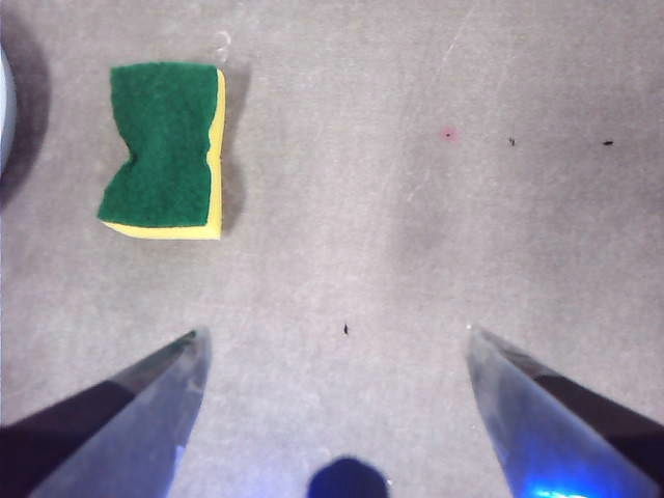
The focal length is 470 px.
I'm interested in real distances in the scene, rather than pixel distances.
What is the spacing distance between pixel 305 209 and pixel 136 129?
0.11 metres

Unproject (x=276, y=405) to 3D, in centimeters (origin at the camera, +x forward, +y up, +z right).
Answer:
(8.7, -2.9, -1.2)

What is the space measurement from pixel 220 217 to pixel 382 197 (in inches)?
4.01

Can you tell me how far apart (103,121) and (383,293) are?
0.22 m

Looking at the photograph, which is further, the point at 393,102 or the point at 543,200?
the point at 393,102

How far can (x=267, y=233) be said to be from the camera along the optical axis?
294mm

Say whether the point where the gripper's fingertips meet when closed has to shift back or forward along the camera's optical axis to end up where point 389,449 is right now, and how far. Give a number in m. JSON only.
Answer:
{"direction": "back", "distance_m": 0.049}

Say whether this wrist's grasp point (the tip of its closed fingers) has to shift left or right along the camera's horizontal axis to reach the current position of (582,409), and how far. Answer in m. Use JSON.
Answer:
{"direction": "right", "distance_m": 0.035}

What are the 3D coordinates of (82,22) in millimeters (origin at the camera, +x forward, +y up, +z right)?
(333, 160, -183)

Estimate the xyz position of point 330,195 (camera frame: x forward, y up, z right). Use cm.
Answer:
(29.1, 3.3, -0.6)

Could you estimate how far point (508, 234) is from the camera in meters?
0.27

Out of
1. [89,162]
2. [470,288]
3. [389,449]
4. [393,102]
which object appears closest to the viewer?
[389,449]

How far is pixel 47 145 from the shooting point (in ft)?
1.06

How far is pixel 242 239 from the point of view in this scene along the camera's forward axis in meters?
0.29

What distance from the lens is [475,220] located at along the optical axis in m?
0.28

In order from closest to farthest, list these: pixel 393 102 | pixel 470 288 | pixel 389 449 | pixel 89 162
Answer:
pixel 389 449 → pixel 470 288 → pixel 393 102 → pixel 89 162

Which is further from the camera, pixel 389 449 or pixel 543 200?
pixel 543 200

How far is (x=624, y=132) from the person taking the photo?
273 millimetres

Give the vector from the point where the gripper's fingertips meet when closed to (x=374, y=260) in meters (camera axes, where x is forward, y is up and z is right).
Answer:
(0.148, 0.018, 0.021)

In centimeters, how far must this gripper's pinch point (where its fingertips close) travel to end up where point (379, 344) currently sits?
14.7

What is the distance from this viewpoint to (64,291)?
305 millimetres

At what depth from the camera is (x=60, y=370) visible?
29.8 cm

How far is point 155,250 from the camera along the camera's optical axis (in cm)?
30.1

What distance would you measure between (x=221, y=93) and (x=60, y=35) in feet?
0.47

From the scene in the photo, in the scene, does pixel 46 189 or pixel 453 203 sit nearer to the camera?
pixel 453 203

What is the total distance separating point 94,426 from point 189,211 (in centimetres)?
22.0

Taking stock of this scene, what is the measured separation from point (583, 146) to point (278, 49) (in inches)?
7.87
